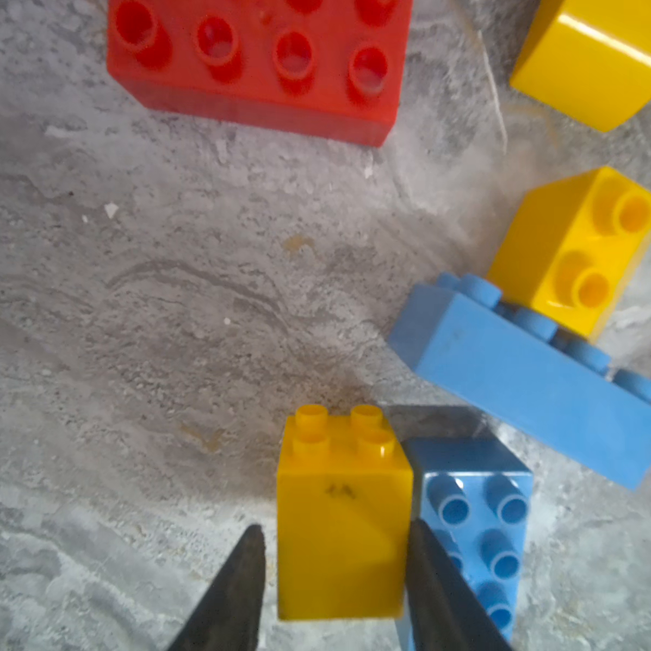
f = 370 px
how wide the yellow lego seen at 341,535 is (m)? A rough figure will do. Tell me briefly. 0.03 meters
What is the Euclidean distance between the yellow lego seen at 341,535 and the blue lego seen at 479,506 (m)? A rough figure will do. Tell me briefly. I'd say 0.04 meters.
